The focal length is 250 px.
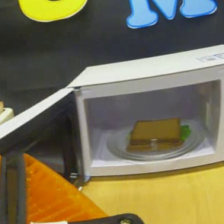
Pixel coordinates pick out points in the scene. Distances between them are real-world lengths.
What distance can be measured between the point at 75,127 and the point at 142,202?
0.21 m

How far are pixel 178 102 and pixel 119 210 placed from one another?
0.35 metres

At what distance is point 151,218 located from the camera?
39.1cm

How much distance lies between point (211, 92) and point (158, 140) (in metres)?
0.16

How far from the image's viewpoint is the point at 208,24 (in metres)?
0.79

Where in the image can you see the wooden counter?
(190,218)

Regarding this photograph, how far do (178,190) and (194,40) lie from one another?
1.915ft

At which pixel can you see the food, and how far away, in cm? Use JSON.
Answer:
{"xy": [156, 132], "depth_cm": 56.4}

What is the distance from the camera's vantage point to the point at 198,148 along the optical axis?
0.53m

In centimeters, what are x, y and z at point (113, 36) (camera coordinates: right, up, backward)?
(1.4, 29.8, -84.5)

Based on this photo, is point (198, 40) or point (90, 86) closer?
point (90, 86)

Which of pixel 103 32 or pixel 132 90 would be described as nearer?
pixel 132 90

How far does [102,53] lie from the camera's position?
870mm

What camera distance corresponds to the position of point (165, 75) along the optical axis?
1.401 ft

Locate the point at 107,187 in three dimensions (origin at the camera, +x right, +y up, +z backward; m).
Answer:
(0.003, -0.178, -0.505)

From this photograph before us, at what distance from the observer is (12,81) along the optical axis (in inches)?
37.16

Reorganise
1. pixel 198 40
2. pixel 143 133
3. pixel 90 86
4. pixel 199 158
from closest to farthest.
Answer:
pixel 90 86
pixel 199 158
pixel 143 133
pixel 198 40

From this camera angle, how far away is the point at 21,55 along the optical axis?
903 mm

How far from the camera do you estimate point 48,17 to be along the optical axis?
33.23 inches
